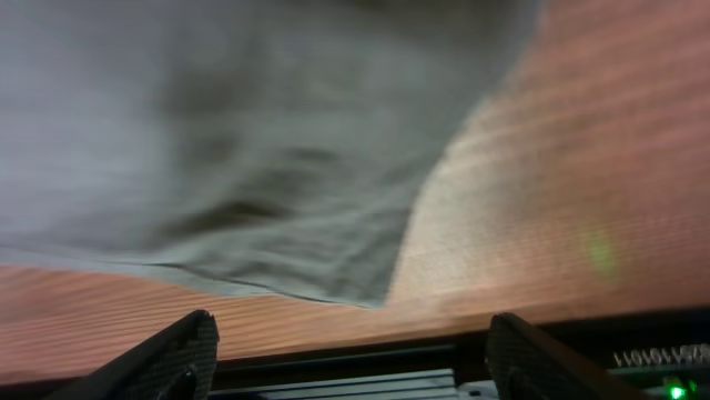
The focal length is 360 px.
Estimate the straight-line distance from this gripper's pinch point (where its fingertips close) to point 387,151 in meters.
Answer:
0.056

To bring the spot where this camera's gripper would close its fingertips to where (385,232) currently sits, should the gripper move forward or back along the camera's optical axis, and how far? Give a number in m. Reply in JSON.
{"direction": "forward", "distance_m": 0.051}

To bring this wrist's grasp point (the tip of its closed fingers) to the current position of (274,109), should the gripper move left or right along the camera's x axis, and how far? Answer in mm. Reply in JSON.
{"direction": "left", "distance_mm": 23}

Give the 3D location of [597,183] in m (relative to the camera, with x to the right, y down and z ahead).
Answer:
(0.086, -0.005, 0.126)

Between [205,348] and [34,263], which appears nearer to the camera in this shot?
[205,348]

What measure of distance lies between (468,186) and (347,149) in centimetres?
4.5

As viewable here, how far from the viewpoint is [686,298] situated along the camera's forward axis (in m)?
0.176

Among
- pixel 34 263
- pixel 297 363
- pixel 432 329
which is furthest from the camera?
pixel 297 363

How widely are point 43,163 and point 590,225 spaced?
0.203m

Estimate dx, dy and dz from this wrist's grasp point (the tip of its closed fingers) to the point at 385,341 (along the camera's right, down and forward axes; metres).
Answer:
(0.021, 0.053, 0.124)

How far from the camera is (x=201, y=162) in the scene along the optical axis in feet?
0.401

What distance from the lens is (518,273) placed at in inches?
6.51

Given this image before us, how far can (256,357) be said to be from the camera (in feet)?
0.790

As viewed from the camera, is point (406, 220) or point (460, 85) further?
point (406, 220)

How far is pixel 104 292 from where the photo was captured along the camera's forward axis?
185 millimetres

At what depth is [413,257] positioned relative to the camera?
0.517 feet

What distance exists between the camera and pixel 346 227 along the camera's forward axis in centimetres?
14.4

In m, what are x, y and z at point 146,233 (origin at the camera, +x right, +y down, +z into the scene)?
(-0.085, 0.015, 0.149)

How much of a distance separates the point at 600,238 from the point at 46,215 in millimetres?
225

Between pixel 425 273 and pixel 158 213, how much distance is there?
0.384 feet

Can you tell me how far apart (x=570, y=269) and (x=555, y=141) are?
0.258 feet

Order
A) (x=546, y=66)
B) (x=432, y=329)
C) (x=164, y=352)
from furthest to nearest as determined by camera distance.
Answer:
(x=432, y=329) → (x=546, y=66) → (x=164, y=352)

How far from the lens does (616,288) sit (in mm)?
173

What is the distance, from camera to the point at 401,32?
91mm

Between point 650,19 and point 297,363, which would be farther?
point 297,363

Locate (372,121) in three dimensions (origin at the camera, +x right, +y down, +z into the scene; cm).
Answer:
(0.6, -2.3, 10.9)

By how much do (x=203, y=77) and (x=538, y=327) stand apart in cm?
19.5
